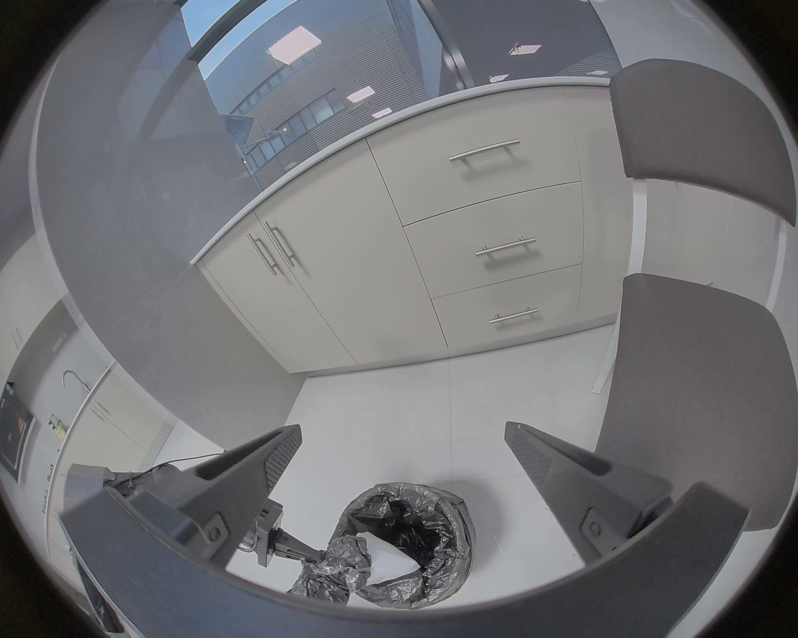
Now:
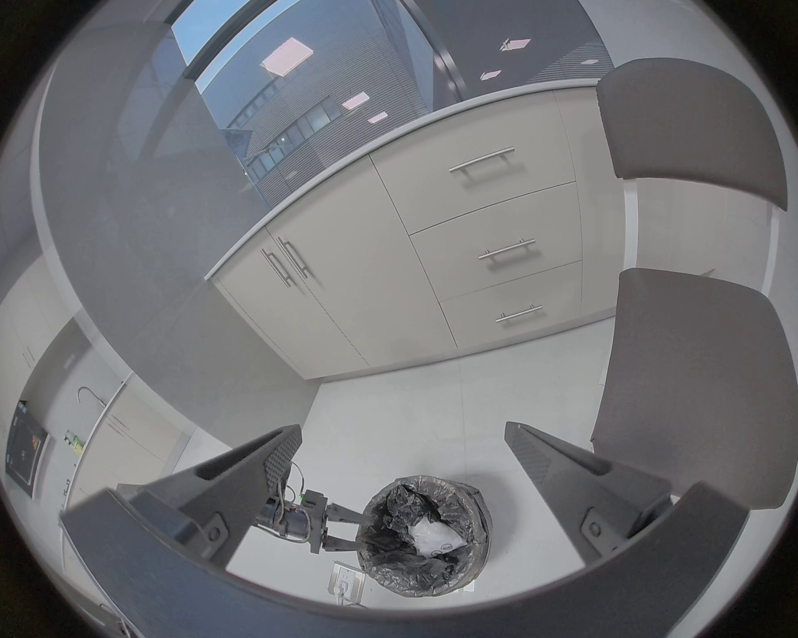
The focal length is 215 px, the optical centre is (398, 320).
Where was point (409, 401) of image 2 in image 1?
[395, 401]
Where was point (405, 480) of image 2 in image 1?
[386, 487]
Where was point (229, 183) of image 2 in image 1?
[223, 167]
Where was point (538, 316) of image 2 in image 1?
[533, 319]
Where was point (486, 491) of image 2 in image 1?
[471, 501]
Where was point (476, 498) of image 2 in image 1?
[460, 509]
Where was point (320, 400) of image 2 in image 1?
[304, 395]
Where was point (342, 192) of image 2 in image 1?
[335, 177]
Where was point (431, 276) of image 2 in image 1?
[424, 270]
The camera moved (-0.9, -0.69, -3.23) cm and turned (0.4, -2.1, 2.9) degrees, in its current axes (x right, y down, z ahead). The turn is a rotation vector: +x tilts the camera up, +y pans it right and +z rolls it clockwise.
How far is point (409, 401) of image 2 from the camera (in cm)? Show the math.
Match in image 1: (395, 401)
Lens distortion: small
Corrected for the turn = (395, 401) rotated by (-0.4, 2.1, -2.9) degrees = (407, 403)
Disparity in x = 407 - 409 = -2 px, too small to triangulate
Depth by eye ≈ 82.5 cm
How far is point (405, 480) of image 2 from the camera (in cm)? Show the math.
Match in image 1: (386, 487)
Lens distortion: too large to triangulate
Depth by eye ≈ 37.4 cm
